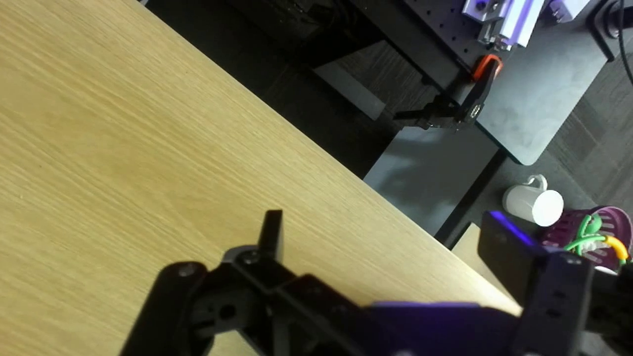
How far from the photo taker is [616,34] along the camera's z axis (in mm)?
570

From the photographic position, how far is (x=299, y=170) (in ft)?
1.423

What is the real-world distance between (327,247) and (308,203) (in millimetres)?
63

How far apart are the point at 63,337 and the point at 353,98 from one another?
1049 mm

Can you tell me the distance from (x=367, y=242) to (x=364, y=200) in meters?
0.057

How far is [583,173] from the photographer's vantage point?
1632 millimetres

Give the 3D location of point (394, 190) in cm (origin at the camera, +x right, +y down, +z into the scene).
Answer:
(23.4, 3.0, 108.6)

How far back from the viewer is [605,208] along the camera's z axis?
0.763m

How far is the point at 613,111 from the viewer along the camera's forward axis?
1617 millimetres

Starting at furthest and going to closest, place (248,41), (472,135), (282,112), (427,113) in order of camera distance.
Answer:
(282,112), (248,41), (472,135), (427,113)

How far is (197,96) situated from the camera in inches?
15.33

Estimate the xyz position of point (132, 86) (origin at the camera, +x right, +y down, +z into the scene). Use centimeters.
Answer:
(-18.8, -9.6, 37.1)

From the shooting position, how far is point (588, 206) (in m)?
0.861

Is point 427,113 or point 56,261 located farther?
point 427,113

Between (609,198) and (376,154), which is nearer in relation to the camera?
(376,154)

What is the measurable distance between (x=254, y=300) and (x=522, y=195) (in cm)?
79.1

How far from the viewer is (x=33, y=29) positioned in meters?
0.341

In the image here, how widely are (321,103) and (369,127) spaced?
0.201 m

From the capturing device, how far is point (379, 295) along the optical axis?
0.493 meters

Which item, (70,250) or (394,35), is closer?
(70,250)

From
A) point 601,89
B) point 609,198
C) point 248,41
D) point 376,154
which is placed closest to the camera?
point 248,41

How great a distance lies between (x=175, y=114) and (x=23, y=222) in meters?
0.186

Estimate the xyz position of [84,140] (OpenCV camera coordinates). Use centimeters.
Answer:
(-23.5, -4.1, 36.9)
